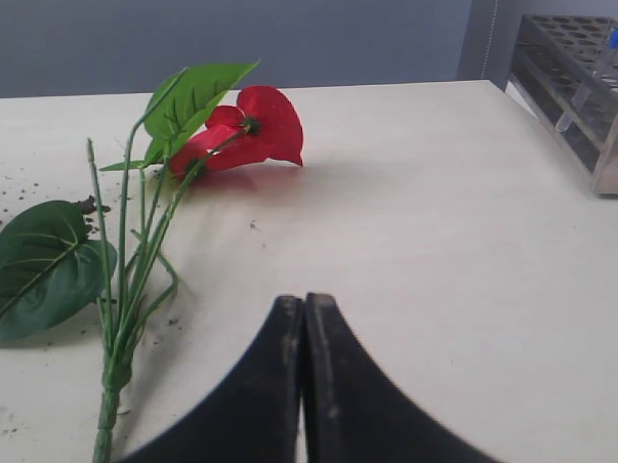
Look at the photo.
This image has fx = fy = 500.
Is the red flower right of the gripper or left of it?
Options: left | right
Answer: left
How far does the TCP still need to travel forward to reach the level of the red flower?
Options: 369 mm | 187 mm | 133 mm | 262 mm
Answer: 369 mm
